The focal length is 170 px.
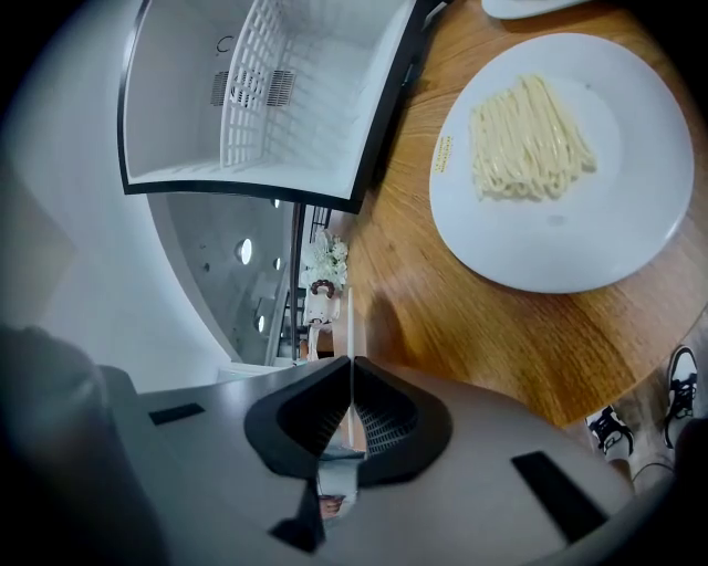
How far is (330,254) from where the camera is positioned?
39.5 cm

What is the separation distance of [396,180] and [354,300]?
0.21 m

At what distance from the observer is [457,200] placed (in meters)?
0.09

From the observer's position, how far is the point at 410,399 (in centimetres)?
6.1

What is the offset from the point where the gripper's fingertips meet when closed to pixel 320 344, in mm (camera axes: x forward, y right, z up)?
(1190, -267, -486)

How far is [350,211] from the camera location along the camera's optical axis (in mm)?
249

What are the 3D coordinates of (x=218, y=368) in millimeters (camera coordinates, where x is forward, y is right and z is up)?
(2264, -2390, -1599)

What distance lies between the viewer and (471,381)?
0.08 m

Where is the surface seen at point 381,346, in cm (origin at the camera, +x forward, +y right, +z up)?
(18.9, 3.2, -8.1)

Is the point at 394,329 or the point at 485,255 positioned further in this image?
the point at 394,329

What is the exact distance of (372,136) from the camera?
182 millimetres

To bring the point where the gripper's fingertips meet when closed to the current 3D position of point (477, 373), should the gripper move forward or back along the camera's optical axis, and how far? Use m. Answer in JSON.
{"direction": "back", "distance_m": 0.033}

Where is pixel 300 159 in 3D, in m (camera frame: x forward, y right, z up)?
(0.342, -0.128, 0.284)

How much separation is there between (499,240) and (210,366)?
3731 millimetres

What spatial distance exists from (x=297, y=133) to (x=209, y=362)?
363.2 cm

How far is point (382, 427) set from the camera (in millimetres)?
75

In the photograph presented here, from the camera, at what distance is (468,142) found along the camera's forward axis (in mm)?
80

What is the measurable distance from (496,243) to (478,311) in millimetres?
39

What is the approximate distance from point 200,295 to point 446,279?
2.47 meters

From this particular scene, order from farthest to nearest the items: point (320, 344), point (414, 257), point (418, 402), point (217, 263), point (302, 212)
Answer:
point (217, 263) → point (320, 344) → point (302, 212) → point (414, 257) → point (418, 402)

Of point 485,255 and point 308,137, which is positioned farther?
point 308,137

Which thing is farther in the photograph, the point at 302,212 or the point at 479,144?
the point at 302,212

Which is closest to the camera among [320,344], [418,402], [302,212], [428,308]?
[418,402]

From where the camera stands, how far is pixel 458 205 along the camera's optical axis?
91 millimetres

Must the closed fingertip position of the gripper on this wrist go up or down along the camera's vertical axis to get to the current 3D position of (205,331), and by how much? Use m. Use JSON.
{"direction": "down", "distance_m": 0.709}

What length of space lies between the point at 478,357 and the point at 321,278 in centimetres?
34.1

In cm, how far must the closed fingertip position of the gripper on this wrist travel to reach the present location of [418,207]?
14.7
